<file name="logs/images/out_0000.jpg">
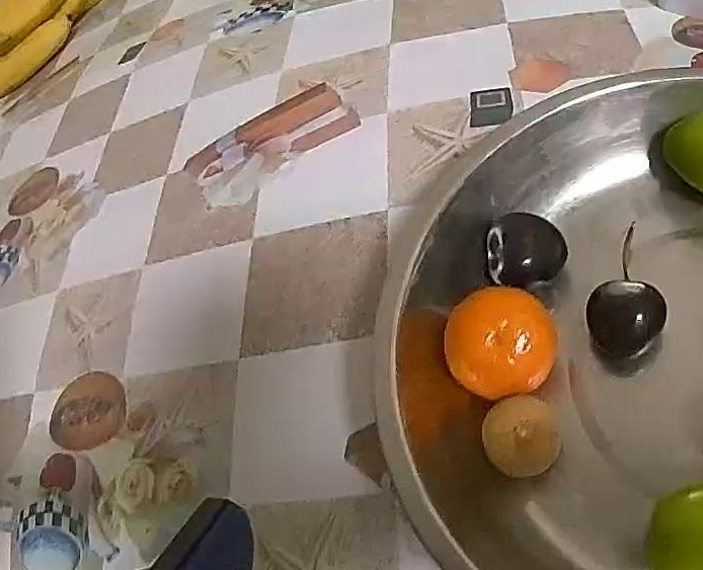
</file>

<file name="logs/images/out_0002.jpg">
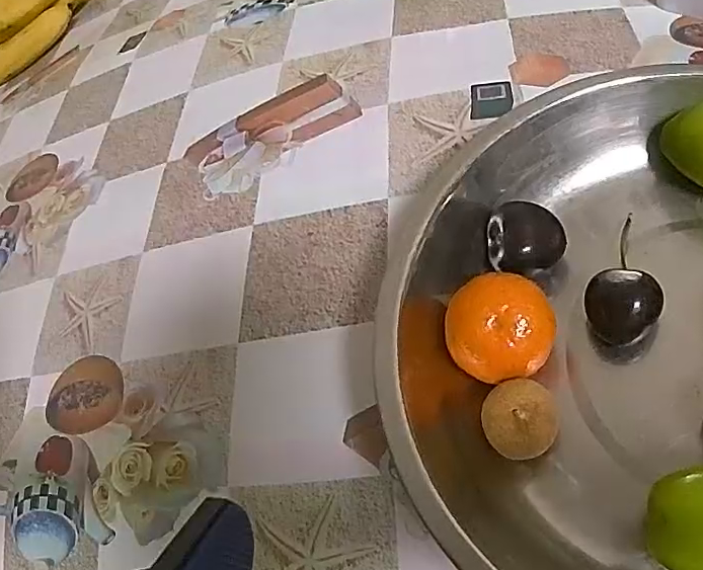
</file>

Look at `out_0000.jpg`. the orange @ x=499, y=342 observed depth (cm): 18.9
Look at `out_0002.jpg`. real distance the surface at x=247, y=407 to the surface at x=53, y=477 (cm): 10.9
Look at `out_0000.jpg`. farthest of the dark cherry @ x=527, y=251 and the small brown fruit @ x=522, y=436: dark cherry
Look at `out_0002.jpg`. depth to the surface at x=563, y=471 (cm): 18.9
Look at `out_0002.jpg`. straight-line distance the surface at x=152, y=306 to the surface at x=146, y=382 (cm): 4.0
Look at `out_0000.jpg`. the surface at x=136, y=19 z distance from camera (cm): 49.7
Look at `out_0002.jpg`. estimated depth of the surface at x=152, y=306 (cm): 29.1
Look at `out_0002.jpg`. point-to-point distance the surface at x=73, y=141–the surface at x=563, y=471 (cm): 38.3
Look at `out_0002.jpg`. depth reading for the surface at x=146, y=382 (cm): 26.9
